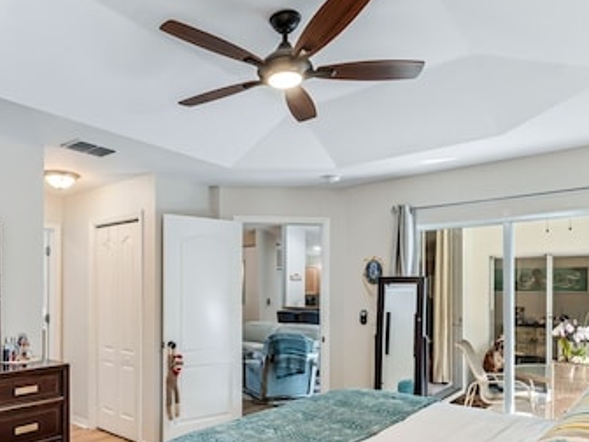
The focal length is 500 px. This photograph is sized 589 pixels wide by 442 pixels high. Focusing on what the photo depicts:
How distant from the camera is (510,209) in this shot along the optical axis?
14.3 ft

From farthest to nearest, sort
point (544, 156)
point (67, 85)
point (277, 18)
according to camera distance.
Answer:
point (544, 156) > point (67, 85) > point (277, 18)

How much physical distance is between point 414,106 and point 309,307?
115 inches

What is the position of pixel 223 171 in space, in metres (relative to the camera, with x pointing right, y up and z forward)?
(-0.62, 0.41, 4.23)

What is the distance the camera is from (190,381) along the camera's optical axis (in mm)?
4278

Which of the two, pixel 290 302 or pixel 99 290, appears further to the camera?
pixel 290 302

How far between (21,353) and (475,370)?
359 cm

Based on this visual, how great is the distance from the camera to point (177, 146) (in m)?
3.59

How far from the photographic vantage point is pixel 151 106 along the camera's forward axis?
10.2 feet

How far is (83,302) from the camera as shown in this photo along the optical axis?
4740 millimetres

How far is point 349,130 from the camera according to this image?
385 cm

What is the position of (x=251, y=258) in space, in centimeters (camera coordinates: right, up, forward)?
(-54, -46, 599)

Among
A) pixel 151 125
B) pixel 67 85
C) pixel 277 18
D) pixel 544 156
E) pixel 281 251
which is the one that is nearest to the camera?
pixel 277 18

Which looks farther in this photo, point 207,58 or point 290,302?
point 290,302

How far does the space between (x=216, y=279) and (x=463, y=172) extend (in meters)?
2.32

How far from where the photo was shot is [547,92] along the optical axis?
10.1 feet

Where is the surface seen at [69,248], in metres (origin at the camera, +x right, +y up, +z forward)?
(-2.35, -0.28, 4.95)

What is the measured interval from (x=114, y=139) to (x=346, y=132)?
1.67m

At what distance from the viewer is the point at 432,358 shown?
4835mm

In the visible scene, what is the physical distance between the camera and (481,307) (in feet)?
15.4

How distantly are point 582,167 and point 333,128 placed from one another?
181 centimetres

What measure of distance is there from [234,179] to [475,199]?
206cm
